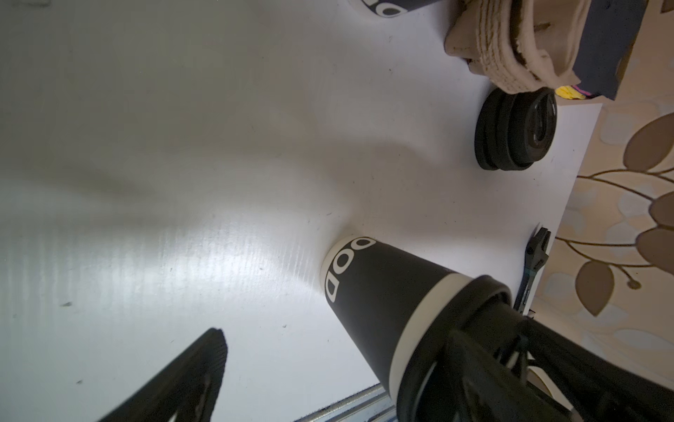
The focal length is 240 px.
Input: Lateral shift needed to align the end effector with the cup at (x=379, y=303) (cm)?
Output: Right: 2.5 cm.
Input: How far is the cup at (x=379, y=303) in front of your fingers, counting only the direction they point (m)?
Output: 0.037 m.
